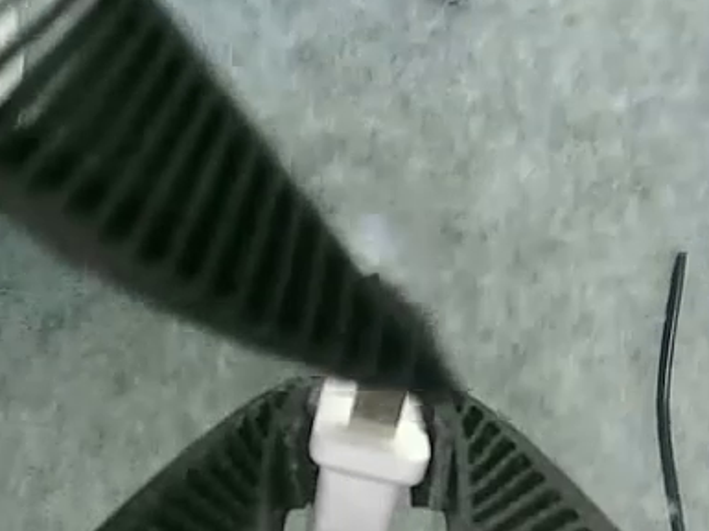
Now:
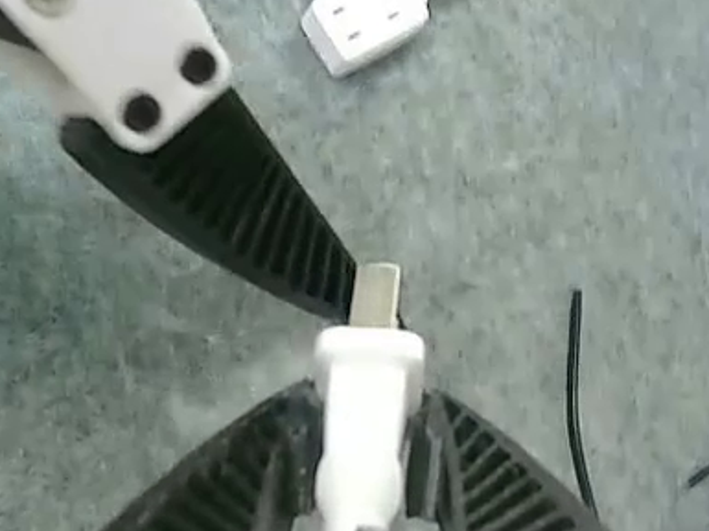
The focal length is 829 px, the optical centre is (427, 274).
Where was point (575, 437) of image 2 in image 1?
[664, 419]
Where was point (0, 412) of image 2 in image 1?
[33, 360]
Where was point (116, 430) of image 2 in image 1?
[157, 387]
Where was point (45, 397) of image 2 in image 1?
[82, 346]
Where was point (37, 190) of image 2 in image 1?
hidden
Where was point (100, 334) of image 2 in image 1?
hidden
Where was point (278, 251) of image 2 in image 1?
moved
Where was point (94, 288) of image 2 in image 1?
hidden
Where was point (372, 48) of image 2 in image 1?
out of view
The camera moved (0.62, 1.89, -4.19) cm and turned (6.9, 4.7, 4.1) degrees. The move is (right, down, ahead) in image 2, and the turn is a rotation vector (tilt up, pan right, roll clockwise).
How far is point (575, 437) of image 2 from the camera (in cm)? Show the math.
Same point in image 1: (664, 419)
Lens distortion: small
Corrected for the turn = (664, 419) rotated by (-6.9, -4.7, -4.1) degrees = (611, 505)
Disparity in y = 505 - 437 = 68 px
Pixels from centre = 505 - 274 = 231 px
Depth = (focal length * move down - pixels from centre * move ahead) / disparity = (829 * 1.89 - 231 * (-4.19)) / 68 = (1566.81 - (-967.89)) / 68 = 2534.7 / 68 = 37.3 cm
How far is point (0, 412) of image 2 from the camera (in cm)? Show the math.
Same point in image 1: (33, 360)
Lens distortion: small
Corrected for the turn = (33, 360) rotated by (-6.9, -4.7, -4.1) degrees = (-53, 502)
Disparity in y = 502 - 412 = 90 px
Pixels from centre = 502 - 274 = 228 px
Depth = (focal length * move down - pixels from centre * move ahead) / disparity = (829 * 1.89 - 228 * (-4.19)) / 90 = (1566.81 - (-955.32)) / 90 = 2522.13 / 90 = 28.0 cm
